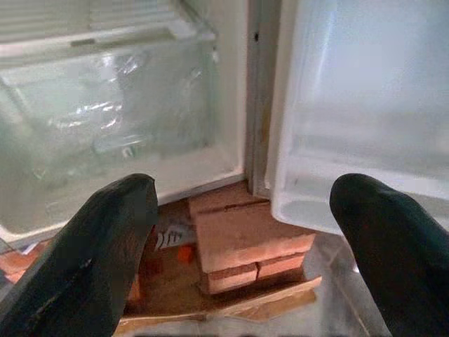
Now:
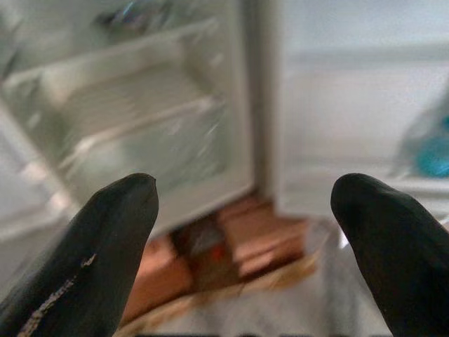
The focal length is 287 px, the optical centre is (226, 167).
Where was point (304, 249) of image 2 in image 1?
[303, 271]
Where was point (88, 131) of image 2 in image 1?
out of view
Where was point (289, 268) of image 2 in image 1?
[278, 295]
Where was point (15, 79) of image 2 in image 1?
out of view
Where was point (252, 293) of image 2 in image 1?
[221, 320]
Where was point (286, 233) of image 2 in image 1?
[282, 247]
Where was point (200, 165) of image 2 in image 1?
[174, 130]
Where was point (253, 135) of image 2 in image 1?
[253, 85]
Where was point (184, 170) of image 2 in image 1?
[149, 133]
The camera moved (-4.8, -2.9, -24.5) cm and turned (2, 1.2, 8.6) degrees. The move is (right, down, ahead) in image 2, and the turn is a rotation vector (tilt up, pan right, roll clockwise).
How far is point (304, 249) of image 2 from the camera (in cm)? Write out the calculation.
Same point in image 1: (303, 271)
Lens distortion: small
Without the rotation = (303, 271) rotated by (-2, -1.2, -8.6) degrees = (313, 269)
Disparity in y = 269 − 249 = 20 px
Pixels from centre = 269 − 167 = 102 px
Depth = (focal length × move down − pixels from centre × move ahead) ÷ disparity = (287 × (-2.9) − 102 × (-24.5)) ÷ 20 = (-832.3 − (-2499)) ÷ 20 = 1666.7 ÷ 20 = 83.3 cm
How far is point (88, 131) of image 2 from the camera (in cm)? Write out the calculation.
Same point in image 1: out of view, so can't triangulate
Depth ≈ 59.1 cm
